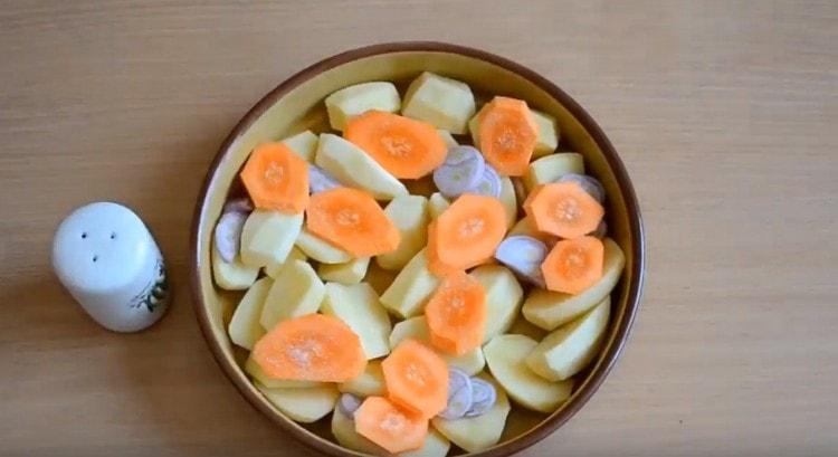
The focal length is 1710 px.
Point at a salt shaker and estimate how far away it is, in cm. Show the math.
Location: (112, 266)
Edges: (75, 210), (149, 325)
Size in the image = sqrt((149 - 75)^2 + (325 - 210)^2) = 137 px
True size ≈ 7.1 cm
Distance = focal length * true size / size in the image = 1710 * 7.1 / 137 = 88.6 cm
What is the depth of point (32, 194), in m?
0.969
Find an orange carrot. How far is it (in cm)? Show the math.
Location: (311, 350)
Edges: (254, 349), (363, 352)
Size in the image = sqrt((363 - 254)^2 + (352 - 349)^2) = 109 px
True size ≈ 5.7 cm
Distance = focal length * true size / size in the image = 1710 * 5.7 / 109 = 89.4 cm
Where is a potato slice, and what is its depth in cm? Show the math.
Location: (574, 304)
Edges: (532, 322), (625, 260)
Size in the image = sqrt((625 - 532)^2 + (322 - 260)^2) = 112 px
True size ≈ 6.0 cm
Distance = focal length * true size / size in the image = 1710 * 6.0 / 112 = 91.6 cm
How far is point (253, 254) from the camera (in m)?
0.918
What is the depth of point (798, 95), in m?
1.002
